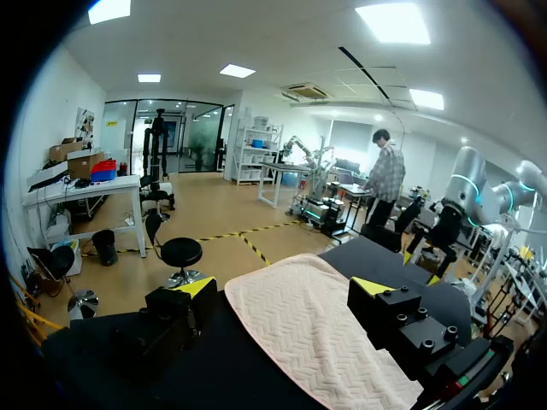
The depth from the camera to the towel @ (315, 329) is 0.335 metres.
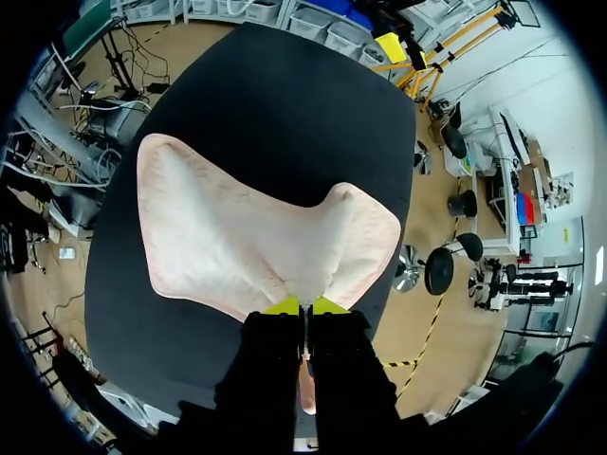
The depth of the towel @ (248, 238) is 0.340 metres.
